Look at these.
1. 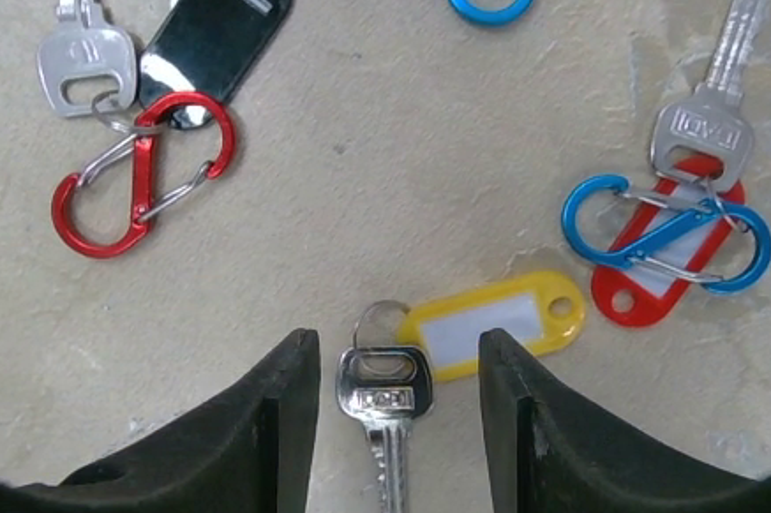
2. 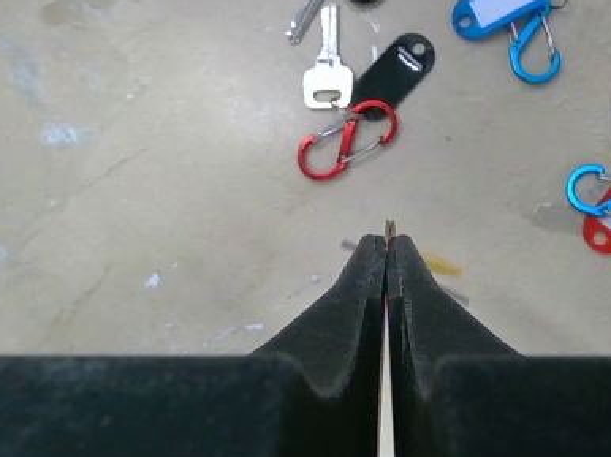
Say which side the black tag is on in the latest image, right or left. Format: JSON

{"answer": "right"}

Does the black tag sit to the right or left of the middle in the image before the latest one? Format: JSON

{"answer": "left"}

